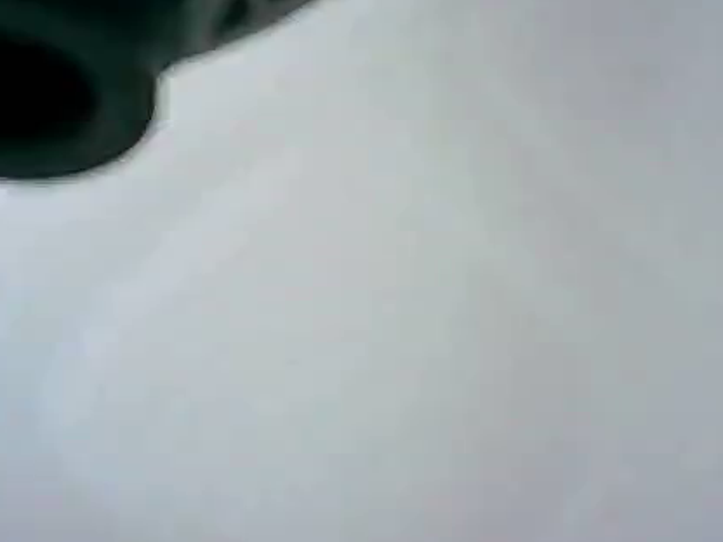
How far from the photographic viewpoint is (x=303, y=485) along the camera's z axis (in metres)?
0.228

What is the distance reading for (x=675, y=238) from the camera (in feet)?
0.650

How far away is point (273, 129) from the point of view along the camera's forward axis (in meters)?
0.194

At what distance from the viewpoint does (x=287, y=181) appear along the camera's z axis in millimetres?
198

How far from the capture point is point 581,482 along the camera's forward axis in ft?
0.730

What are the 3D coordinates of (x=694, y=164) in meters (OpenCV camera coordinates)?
(0.082, -0.026, 0.192)

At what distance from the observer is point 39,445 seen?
254 mm

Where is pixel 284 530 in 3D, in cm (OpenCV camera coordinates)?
(-2.3, 7.8, 23.4)

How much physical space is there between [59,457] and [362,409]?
0.349 ft

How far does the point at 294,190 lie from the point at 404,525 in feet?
0.344

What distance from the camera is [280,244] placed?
0.669 ft

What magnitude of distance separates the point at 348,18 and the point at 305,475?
0.414ft

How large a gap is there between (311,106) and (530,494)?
0.412ft

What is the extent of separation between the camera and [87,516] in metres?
0.262

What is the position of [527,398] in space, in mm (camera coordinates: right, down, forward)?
(46, 35, 215)

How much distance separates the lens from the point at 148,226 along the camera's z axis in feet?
0.671

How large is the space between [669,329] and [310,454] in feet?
0.345

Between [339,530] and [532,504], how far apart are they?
5.7 centimetres
